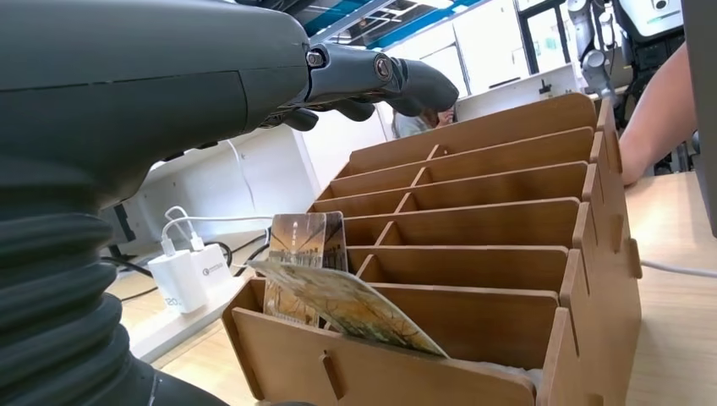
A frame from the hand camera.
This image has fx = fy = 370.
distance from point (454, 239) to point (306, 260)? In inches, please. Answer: 3.3 inches
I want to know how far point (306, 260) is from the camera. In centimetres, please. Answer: 21.3 centimetres
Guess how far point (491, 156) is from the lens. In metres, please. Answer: 0.218 metres
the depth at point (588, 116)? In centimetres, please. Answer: 20.0 centimetres
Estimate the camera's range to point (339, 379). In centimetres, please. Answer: 17.5 centimetres
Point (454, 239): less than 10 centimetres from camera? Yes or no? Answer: no
